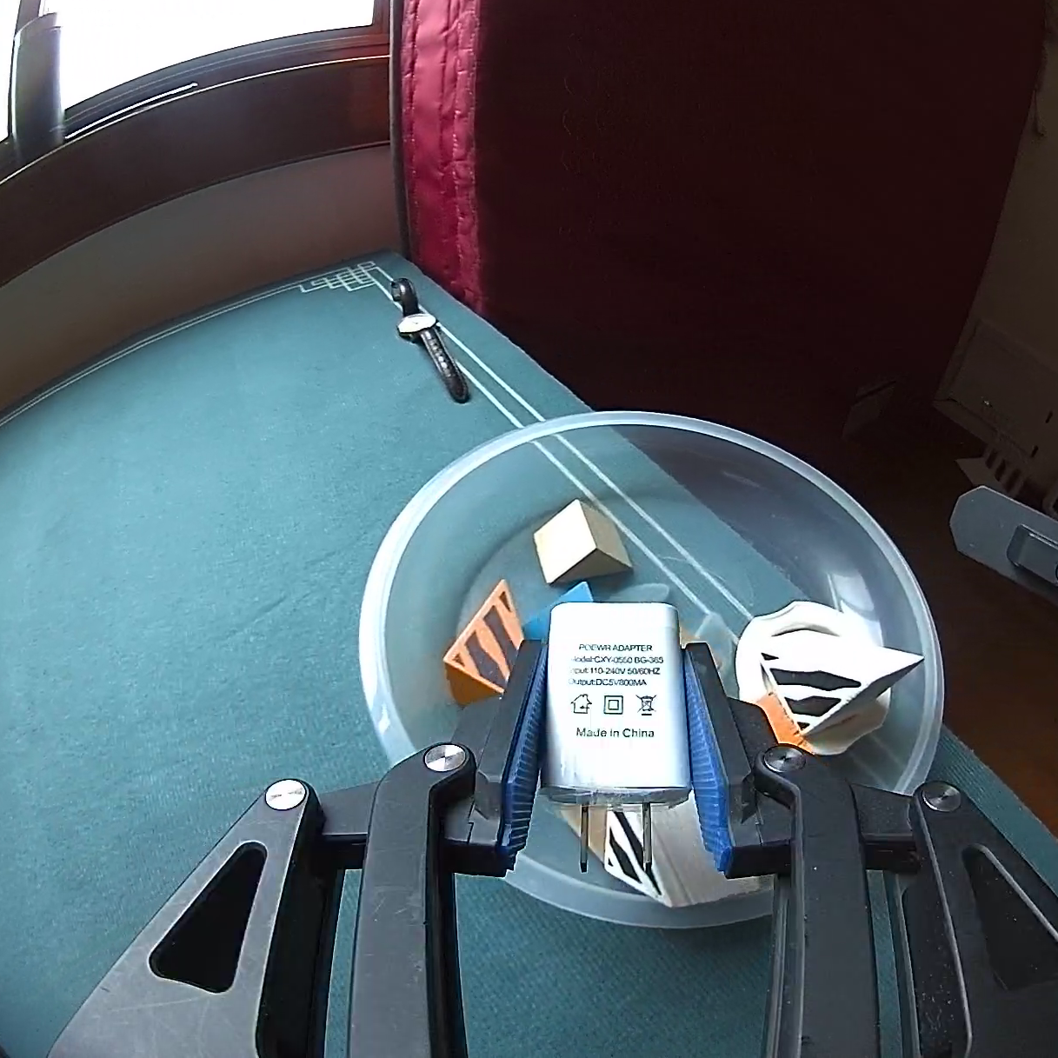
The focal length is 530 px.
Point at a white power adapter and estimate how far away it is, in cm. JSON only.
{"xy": [615, 693], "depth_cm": 10.2}
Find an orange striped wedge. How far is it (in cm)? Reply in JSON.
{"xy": [484, 649], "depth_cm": 17.4}
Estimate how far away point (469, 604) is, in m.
0.221
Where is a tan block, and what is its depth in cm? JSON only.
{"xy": [578, 540], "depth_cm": 23.1}
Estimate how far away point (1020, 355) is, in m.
1.252
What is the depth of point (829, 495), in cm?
24.5
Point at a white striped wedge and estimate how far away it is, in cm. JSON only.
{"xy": [835, 689], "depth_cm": 15.7}
